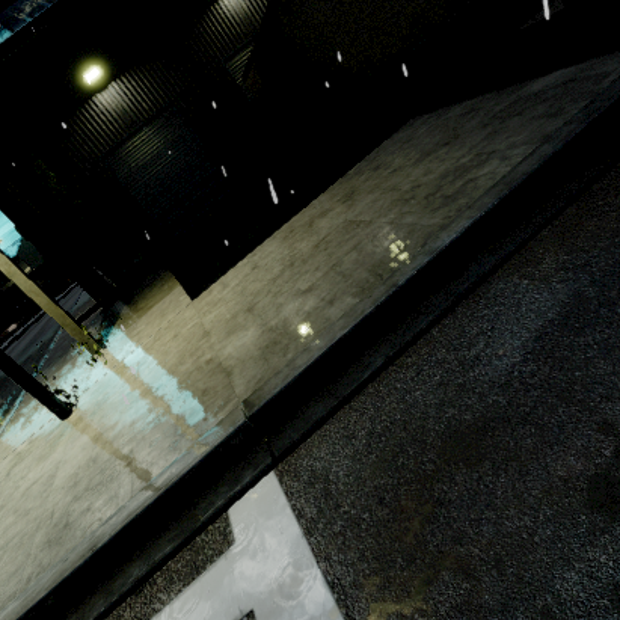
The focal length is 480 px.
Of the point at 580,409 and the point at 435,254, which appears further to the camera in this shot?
the point at 435,254

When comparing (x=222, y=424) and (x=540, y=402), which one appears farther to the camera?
(x=222, y=424)

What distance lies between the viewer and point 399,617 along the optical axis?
2119 mm

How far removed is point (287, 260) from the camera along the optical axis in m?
7.08

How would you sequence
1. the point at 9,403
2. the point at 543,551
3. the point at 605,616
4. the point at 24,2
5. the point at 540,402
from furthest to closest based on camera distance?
1. the point at 9,403
2. the point at 24,2
3. the point at 540,402
4. the point at 543,551
5. the point at 605,616

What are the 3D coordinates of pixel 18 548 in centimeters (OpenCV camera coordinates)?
(-296, 244, 480)

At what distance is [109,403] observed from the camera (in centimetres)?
697

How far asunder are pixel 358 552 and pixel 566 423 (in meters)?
1.28

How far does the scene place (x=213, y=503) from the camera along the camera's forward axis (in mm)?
3648

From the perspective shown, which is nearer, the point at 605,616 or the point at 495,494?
the point at 605,616

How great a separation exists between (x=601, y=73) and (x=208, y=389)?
5.27 metres

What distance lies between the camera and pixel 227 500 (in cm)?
358

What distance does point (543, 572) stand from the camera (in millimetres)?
1905

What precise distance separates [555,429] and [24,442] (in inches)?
347

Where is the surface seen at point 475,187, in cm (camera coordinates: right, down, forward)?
(164, -119, 483)

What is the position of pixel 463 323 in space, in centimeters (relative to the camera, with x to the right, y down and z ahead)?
(116, 11, 362)

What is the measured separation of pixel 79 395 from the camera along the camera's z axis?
8580mm

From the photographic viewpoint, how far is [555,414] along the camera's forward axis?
2482 mm

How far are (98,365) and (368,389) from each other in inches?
297

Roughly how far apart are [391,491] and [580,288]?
1.79m

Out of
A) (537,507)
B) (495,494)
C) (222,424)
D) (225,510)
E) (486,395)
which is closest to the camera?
(537,507)

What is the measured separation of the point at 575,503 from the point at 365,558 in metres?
1.08

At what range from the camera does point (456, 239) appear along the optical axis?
13.8ft
